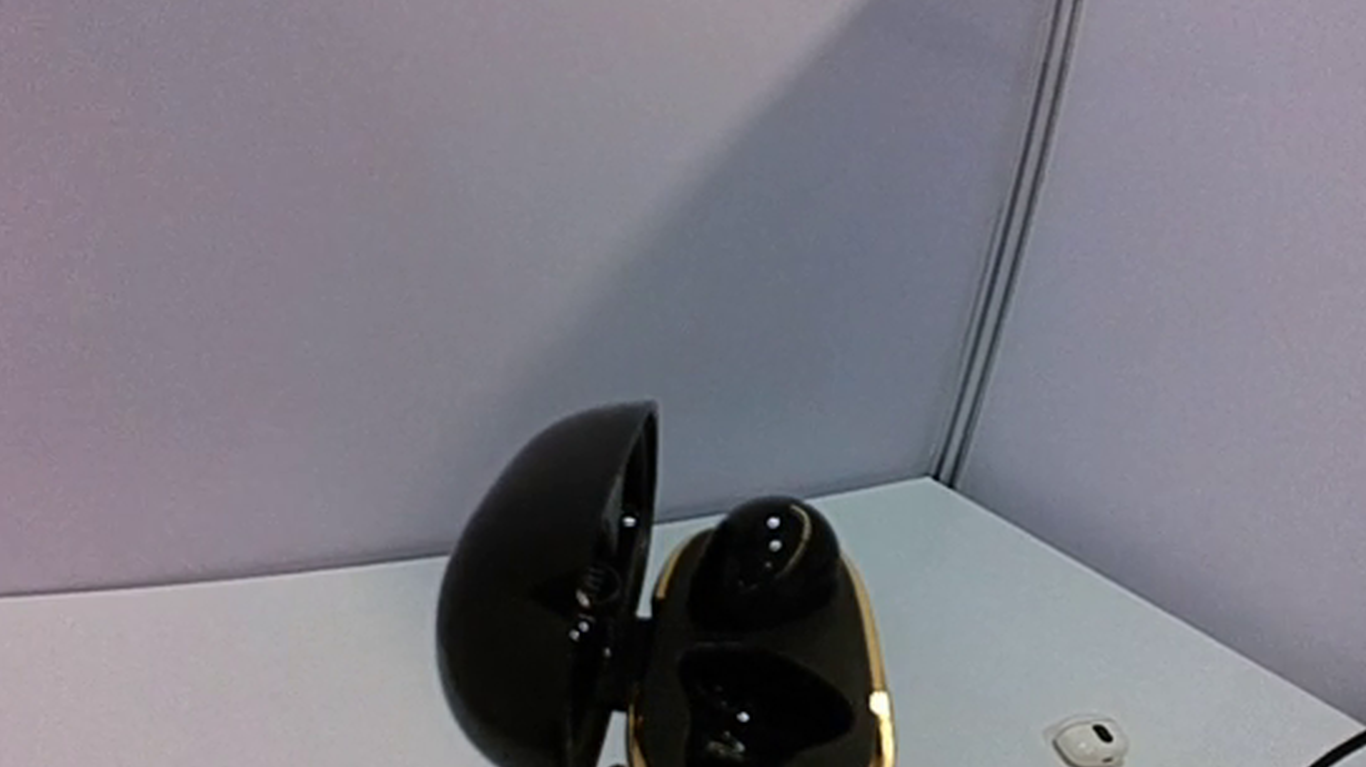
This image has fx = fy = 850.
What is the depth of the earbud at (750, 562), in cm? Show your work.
Real size: about 1.3 cm
Edges: (700, 562), (838, 562)
Size in the image = 838 - 700 = 138 px
Distance = focal length * real size / size in the image = 850 * 1.3 / 138 = 8.0 cm
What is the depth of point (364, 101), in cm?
49.0
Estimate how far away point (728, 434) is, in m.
0.801
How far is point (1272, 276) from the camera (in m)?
0.749
